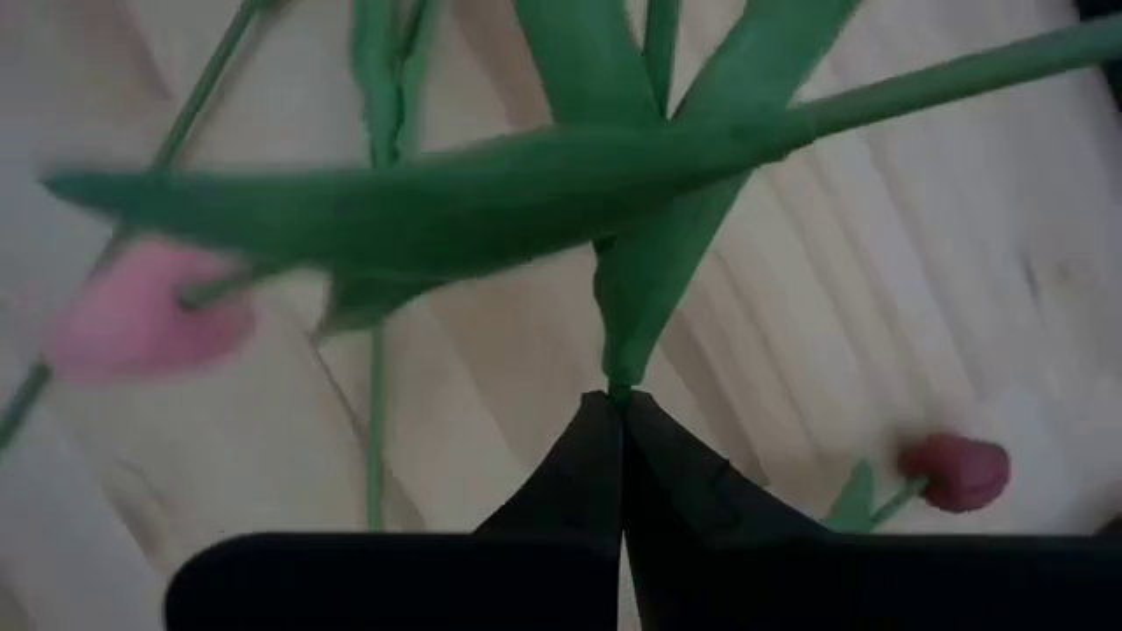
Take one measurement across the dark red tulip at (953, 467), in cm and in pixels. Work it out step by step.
Physical size ≈ 3.3 cm
Opposite edges: (944, 508), (960, 437)
Apparent size = √((960 - 944)² + (508 - 437)²) = 73 px
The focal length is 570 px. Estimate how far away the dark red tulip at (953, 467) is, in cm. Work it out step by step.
Depth = focal length · physical size / apparent size = 570 · 3.3 / 73 = 25.8 cm
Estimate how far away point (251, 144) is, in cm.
21.4
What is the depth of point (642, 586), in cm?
8.1
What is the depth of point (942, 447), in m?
0.249
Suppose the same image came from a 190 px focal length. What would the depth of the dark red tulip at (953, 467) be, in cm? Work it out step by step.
Depth = focal length · physical size / apparent size = 190 · 3.3 / 73 = 8.6 cm
